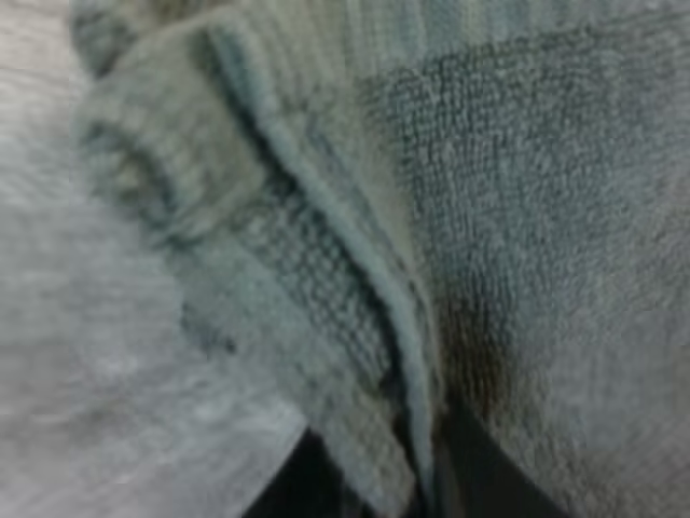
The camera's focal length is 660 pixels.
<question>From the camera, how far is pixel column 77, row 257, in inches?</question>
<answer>about 3.8in</answer>
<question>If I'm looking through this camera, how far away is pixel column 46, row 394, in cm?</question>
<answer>about 10.4cm</answer>
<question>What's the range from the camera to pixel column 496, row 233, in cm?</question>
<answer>about 12.1cm</answer>
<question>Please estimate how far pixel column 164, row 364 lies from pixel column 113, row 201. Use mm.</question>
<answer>about 25mm</answer>
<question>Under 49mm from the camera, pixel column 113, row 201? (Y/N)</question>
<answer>N</answer>
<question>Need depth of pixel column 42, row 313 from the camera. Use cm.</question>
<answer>about 10.6cm</answer>
